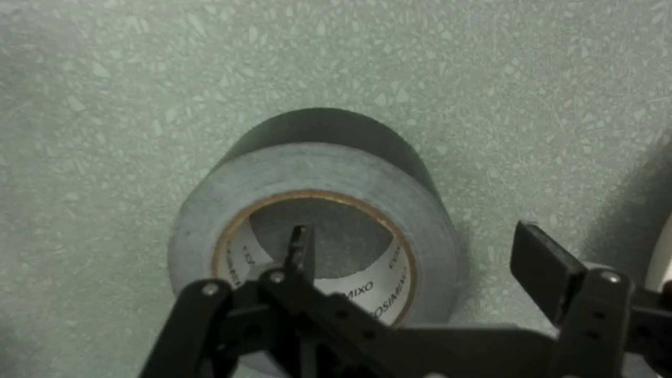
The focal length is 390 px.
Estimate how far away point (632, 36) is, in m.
0.156
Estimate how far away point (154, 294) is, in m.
0.225
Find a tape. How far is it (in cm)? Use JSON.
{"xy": [321, 168], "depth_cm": 11.9}
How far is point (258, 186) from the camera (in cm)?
12.4
